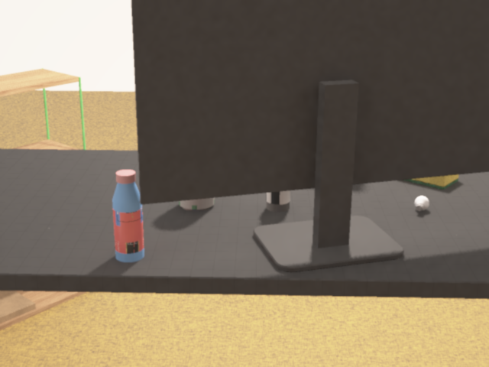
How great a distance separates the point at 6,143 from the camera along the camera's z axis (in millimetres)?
4481

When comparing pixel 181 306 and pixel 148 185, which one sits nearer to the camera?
pixel 148 185

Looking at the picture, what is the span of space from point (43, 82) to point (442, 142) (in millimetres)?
1545

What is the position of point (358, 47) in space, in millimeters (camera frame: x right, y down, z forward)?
(176, -210, 1123)

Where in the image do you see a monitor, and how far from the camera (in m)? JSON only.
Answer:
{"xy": [309, 108], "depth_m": 1.135}

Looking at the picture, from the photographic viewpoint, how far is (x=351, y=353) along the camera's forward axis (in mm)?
2343

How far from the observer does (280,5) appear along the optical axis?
106.8 cm

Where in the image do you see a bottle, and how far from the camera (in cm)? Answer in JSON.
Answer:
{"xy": [127, 218], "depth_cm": 113.6}

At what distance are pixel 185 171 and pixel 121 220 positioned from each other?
0.425ft

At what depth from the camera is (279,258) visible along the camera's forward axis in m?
1.155

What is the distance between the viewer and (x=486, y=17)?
3.828ft

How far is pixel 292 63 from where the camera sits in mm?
1103

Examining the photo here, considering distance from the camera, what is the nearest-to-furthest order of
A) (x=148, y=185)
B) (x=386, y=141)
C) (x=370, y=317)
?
1. (x=148, y=185)
2. (x=386, y=141)
3. (x=370, y=317)

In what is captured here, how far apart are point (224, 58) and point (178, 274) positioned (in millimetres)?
335

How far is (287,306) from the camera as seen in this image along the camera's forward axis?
2.626m

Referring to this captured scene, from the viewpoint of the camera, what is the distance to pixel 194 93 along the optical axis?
107.6 cm

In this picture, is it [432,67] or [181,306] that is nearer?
[432,67]

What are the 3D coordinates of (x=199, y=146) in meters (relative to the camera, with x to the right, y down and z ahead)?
(-0.068, -0.056, 1.106)

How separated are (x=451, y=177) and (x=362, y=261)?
1.436ft
